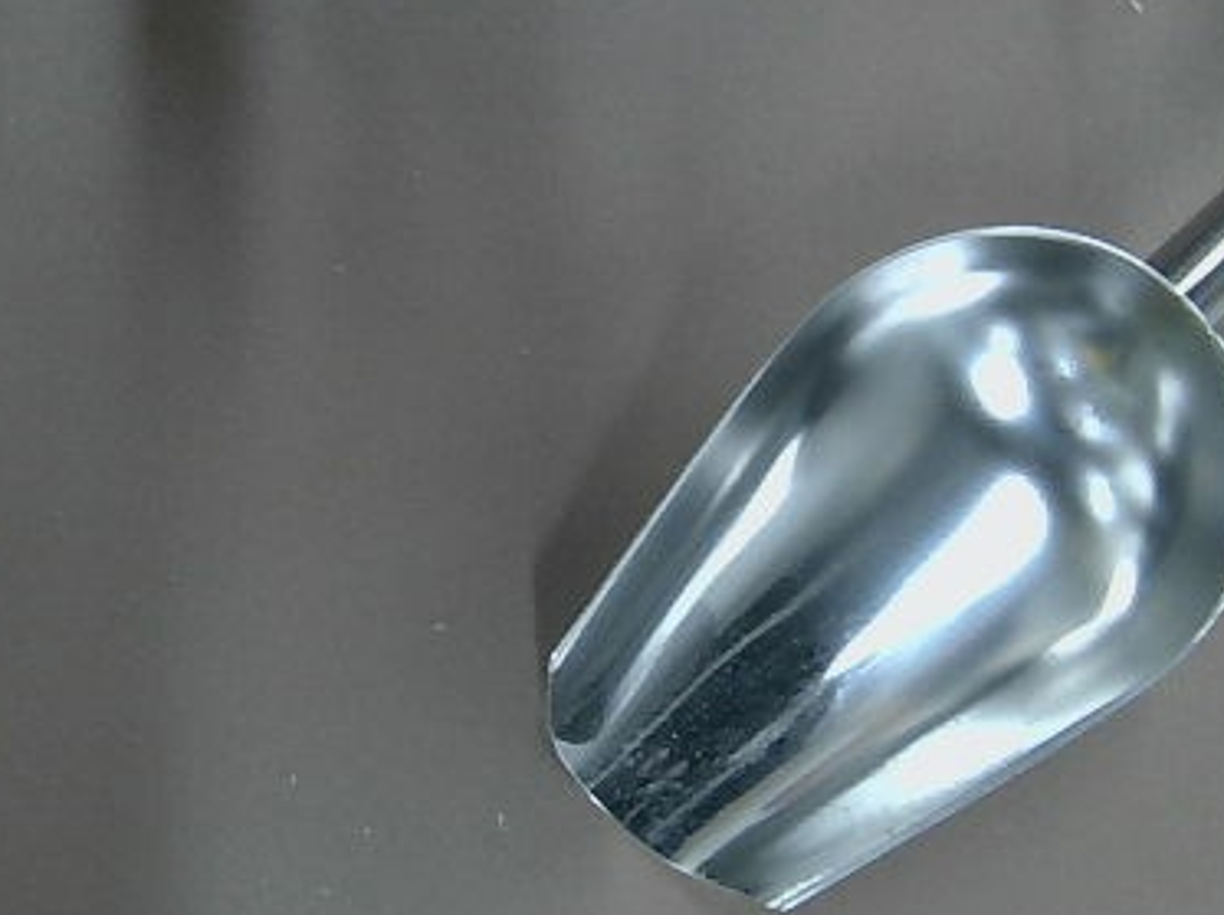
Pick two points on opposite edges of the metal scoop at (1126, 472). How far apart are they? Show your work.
Physical size ≈ 8.9 cm
Endpoints: (966, 229), (1219, 612)
Size in pixels = √((1219 - 966)² + (612 - 229)²) = 459 px
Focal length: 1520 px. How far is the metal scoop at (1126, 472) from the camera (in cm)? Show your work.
Depth = focal length · physical size / size in pixels = 1520 · 8.9 / 459 = 29.5 cm
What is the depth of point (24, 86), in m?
0.31
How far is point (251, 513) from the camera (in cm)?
31.5
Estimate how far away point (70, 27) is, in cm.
31.3
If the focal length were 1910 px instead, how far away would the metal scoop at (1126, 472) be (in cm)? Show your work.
Depth = focal length · physical size / size in pixels = 1910 · 8.9 / 459 = 37.0 cm
